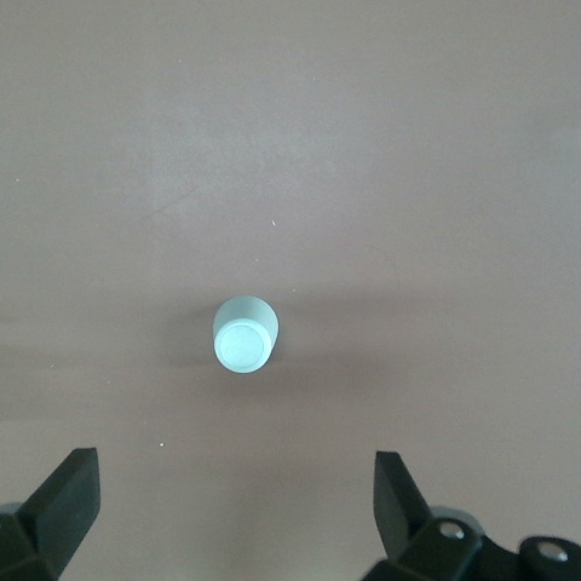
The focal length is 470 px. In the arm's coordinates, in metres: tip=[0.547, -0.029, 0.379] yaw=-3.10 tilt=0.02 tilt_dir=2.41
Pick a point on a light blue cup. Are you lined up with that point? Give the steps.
Light blue cup: at (243, 321)
Where the gripper would land: (256, 307)
Offset right in the image ≈ -0.012 m
Offset up in the image ≈ -0.006 m
Image right, in the arm's axes = (cos(yaw), sin(yaw)) = (cos(-3.10), sin(-3.10)) = (-0.999, -0.042)
Image up, in the arm's axes = (-sin(yaw), cos(yaw)) = (0.042, -0.999)
Move = offset right × image right + offset up × image up = -0.012 × (-0.999, -0.042) + (-0.006) × (0.042, -0.999) = (0.012, 0.006) m
Target = tip + move = (0.547, -0.029) + (0.012, 0.006) = (0.559, -0.023) m
Length of the move = √(0.012² + 0.006²) = 0.013 m
Lined up (within 0.02 m)? 0.013 < 0.02, so yes
